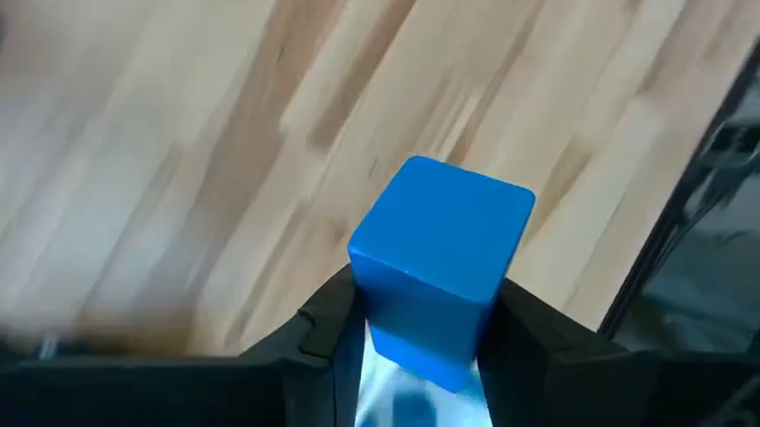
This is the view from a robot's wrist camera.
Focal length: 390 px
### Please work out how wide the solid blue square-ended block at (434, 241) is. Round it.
3 cm

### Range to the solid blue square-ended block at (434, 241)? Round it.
8 cm

